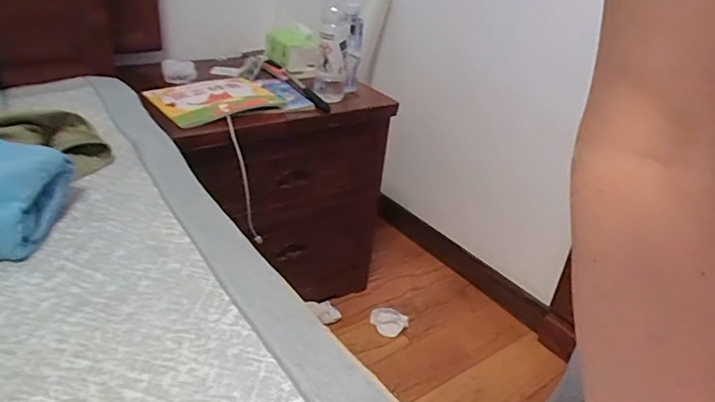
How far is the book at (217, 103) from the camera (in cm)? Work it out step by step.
Edges: (142, 92), (313, 106)
Actual span ≈ 35.5 cm
Apparent span = √((313 - 142)² + (106 - 92)²) = 172 px
Focal length ≈ 530 px
Depth = focal length · actual span / apparent span = 530 · 35.5 / 172 = 109.4 cm
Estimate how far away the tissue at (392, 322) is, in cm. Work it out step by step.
Edges: (369, 321), (409, 321)
Actual span ≈ 10.0 cm
Apparent span = 409 - 369 = 40 px
Depth = focal length · actual span / apparent span = 530 · 10.0 / 40 = 132.5 cm
